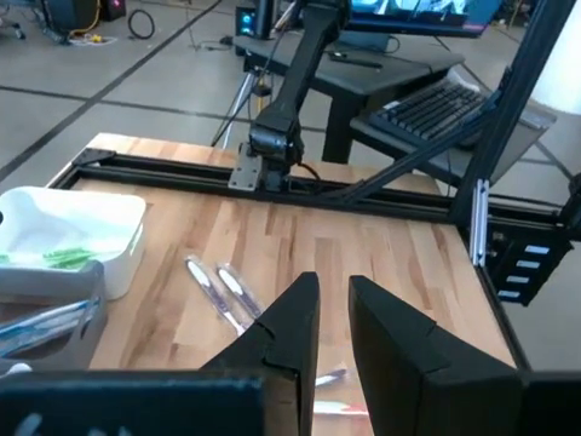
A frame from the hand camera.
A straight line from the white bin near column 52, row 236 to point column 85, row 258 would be 4 inches long.
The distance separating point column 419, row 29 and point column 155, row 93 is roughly 100 inches.
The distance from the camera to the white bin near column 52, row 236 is 24 inches.
